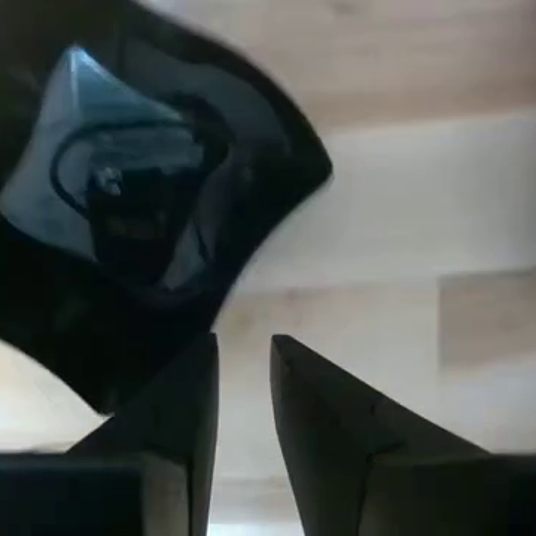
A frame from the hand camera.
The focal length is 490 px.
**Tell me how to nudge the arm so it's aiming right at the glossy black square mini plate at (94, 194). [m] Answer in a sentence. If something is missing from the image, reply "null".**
Go 0.040 m to the left and 0.028 m up.

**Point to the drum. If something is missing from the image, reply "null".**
null

